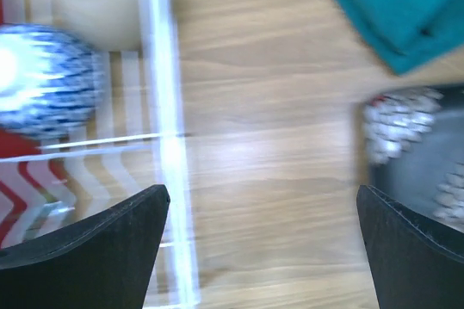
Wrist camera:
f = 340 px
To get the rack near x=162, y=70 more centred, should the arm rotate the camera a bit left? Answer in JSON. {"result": "yes"}
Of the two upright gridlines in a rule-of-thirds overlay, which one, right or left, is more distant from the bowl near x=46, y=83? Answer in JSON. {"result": "right"}
